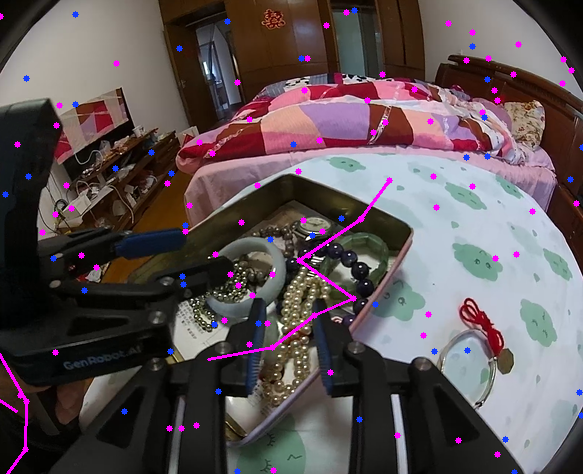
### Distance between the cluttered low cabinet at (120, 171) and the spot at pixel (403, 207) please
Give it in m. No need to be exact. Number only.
1.85

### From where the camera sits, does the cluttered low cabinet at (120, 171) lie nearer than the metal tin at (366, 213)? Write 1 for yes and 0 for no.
0

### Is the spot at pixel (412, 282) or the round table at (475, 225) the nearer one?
spot at pixel (412, 282)

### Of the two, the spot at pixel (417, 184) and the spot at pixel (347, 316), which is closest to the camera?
spot at pixel (347, 316)

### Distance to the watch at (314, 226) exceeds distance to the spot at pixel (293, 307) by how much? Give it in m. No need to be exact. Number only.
0.06

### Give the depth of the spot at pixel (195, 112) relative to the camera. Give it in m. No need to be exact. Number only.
2.86

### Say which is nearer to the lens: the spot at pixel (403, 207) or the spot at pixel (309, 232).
spot at pixel (309, 232)

